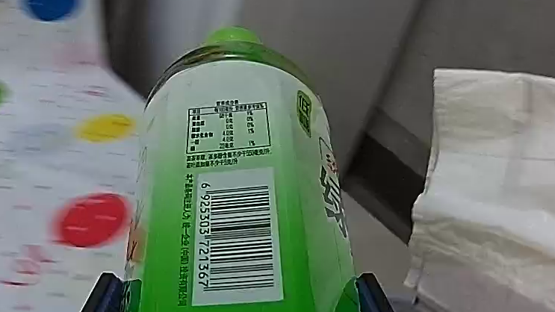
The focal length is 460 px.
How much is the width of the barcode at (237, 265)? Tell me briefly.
Somewhere near 2 centimetres.
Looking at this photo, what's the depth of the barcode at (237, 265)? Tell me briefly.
About 9 centimetres.
